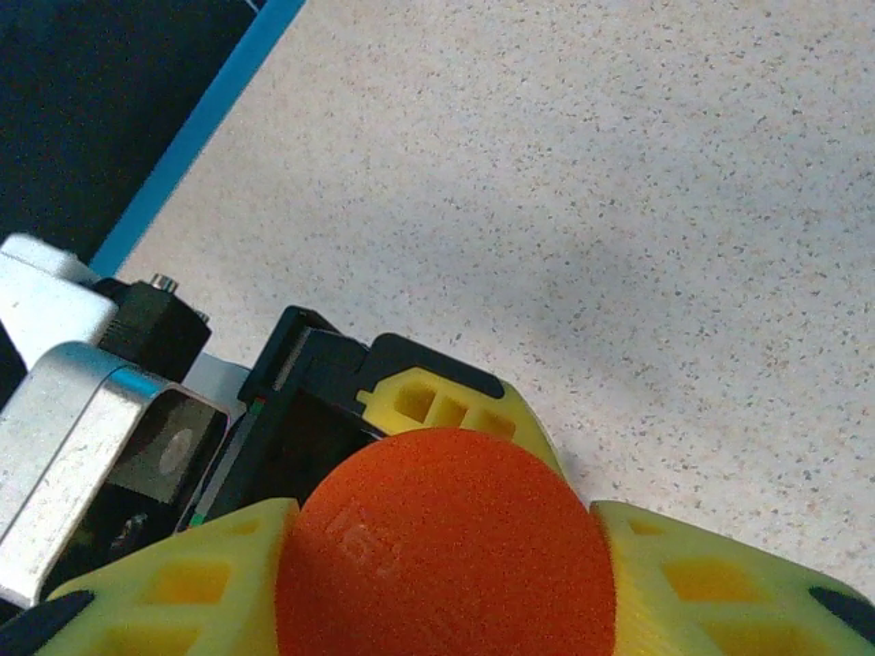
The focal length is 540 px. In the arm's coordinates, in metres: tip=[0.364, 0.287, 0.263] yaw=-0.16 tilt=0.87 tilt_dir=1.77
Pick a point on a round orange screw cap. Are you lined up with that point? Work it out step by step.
Round orange screw cap: pixel (442, 543)
Going straight down, the gripper lands at: (447, 532)
Offset right in the image: about 0.007 m
Offset up in the image: about -0.001 m
Image right, in the arm's axes = (cos(yaw), sin(yaw)) = (cos(-0.16), sin(-0.16)) = (0.987, -0.159)
Image up, in the arm's axes = (-sin(yaw), cos(yaw)) = (0.159, 0.987)
Move = offset right * image right + offset up * image up = 0.007 * (0.987, -0.159) + (-0.001) * (0.159, 0.987) = (0.007, -0.002) m
Target = tip + move = (0.364, 0.287) + (0.007, -0.002) = (0.371, 0.285) m
Length of the move = sqrt(0.007^2 + (-0.002)^2) = 0.007 m
Lined up (within 0.02 m)? 0.007 < 0.02, so yes
